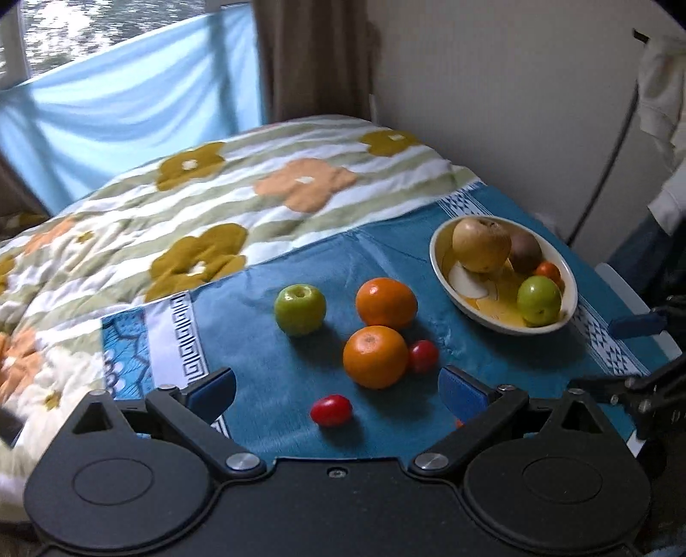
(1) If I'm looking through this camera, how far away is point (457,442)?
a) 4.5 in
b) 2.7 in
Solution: b
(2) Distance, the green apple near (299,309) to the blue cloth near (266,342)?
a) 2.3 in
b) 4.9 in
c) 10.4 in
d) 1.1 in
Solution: a
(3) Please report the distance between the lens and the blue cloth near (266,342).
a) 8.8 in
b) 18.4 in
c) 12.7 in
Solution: c
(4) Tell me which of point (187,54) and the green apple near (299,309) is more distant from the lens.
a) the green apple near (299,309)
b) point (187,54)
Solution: b
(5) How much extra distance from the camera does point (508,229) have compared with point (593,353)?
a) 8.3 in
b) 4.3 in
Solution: b
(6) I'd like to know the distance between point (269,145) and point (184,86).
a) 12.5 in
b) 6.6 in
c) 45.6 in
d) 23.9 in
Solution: d
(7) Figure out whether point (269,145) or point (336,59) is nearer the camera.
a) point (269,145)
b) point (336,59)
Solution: a
